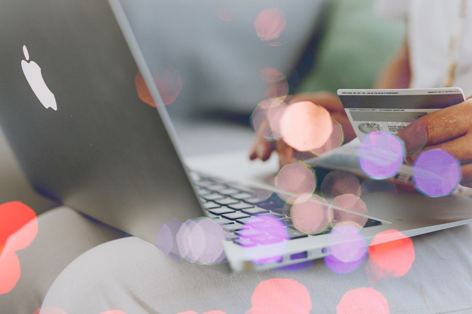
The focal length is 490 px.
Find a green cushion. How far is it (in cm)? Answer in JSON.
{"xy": [355, 35], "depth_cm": 80.3}
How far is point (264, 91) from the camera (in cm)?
83.4
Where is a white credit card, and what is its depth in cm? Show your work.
Position in the image: (384, 119)
Opposite edges: (310, 164), (458, 87)
Size in pixels = √((458 − 310)² + (164 − 87)²) = 167 px
Physical size ≈ 10.4 cm
Depth = focal length × physical size / size in pixels = 490 × 10.4 / 167 = 30.5 cm
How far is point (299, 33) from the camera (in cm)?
83.5
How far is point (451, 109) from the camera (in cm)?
28.9
